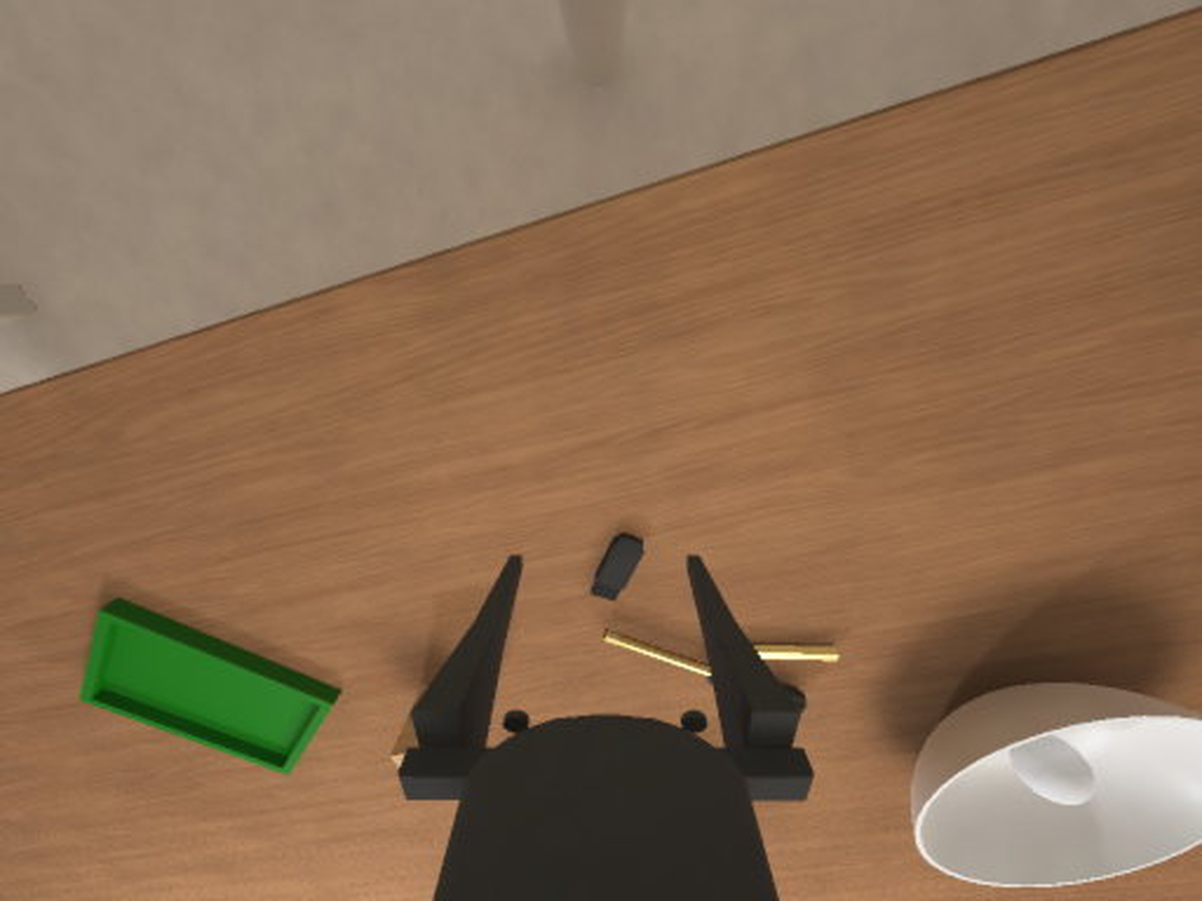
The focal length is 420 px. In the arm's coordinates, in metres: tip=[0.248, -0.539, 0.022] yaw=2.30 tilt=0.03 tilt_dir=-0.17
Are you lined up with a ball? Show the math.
Ball: at (1055, 770)
Where the gripper would land: (607, 466)
Gap right in the picture ≈ 0.291 m
Gap up in the picture ≈ -0.201 m
Picture right, in the arm's axes = (cos(yaw), sin(yaw)) = (cos(2.30), sin(2.30)) = (-0.666, 0.746)
Picture up, in the arm's axes = (-sin(yaw), cos(yaw)) = (-0.746, -0.666)
Move = gap right · picture right + gap up · picture up = 0.291 · (-0.666, 0.746) + (-0.201) · (-0.746, -0.666) = (-0.044, 0.351) m
Target = tip + move = (0.248, -0.539) + (-0.044, 0.351) = (0.204, -0.188) m
Length of the move = √((-0.044)² + 0.351²) = 0.354 m
Lined up (within 0.02 m)? 0.354 ≥ 0.02, so no
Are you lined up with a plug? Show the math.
Plug: at (618, 566)
Where the gripper would land: (607, 466)
Gap right in the picture ≈ 0.007 m
Gap up in the picture ≈ -0.061 m
Picture right, in the arm's axes = (cos(yaw), sin(yaw)) = (cos(2.30), sin(2.30)) = (-0.666, 0.746)
Picture up, in the arm's axes = (-sin(yaw), cos(yaw)) = (-0.746, -0.666)
Move = gap right · picture right + gap up · picture up = 0.007 · (-0.666, 0.746) + (-0.061) · (-0.746, -0.666) = (0.041, 0.046) m
Target = tip + move = (0.248, -0.539) + (0.041, 0.046) = (0.289, -0.493) m
Length of the move = √(0.041² + 0.046²) = 0.062 m
Lined up (within 0.02 m)? 0.062 ≥ 0.02, so no
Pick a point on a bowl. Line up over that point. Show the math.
Bowl: at (1043, 834)
Where the gripper would land: (607, 466)
Gap right in the picture ≈ 0.321 m
Gap up in the picture ≈ -0.283 m
Picture right, in the arm's axes = (cos(yaw), sin(yaw)) = (cos(2.30), sin(2.30)) = (-0.666, 0.746)
Picture up, in the arm's axes = (-sin(yaw), cos(yaw)) = (-0.746, -0.666)
Move = gap right · picture right + gap up · picture up = 0.321 · (-0.666, 0.746) + (-0.283) · (-0.746, -0.666) = (-0.003, 0.428) m
Target = tip + move = (0.248, -0.539) + (-0.003, 0.428) = (0.245, -0.111) m
Length of the move = √((-0.003)² + 0.428²) = 0.428 m
Lined up before the move (within 0.02 m)? 0.428 ≥ 0.02, so no
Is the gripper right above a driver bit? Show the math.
Driver bit: at (797, 651)
Where the gripper would land: (607, 466)
Gap right in the picture ≈ 0.123 m
Gap up in the picture ≈ -0.128 m
Picture right, in the arm's axes = (cos(yaw), sin(yaw)) = (cos(2.30), sin(2.30)) = (-0.666, 0.746)
Picture up, in the arm's axes = (-sin(yaw), cos(yaw)) = (-0.746, -0.666)
Move = gap right · picture right + gap up · picture up = 0.123 · (-0.666, 0.746) + (-0.128) · (-0.746, -0.666) = (0.014, 0.177) m
Target = tip + move = (0.248, -0.539) + (0.014, 0.177) = (0.262, -0.362) m
Length of the move = √(0.014² + 0.177²) = 0.178 m
Lined up (within 0.02 m)? 0.178 ≥ 0.02, so no
